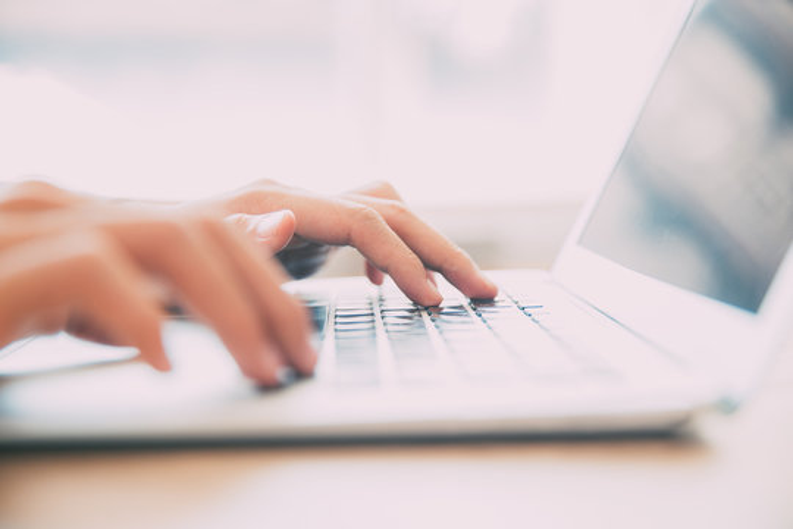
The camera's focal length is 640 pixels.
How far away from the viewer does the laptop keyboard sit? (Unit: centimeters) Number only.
22.5
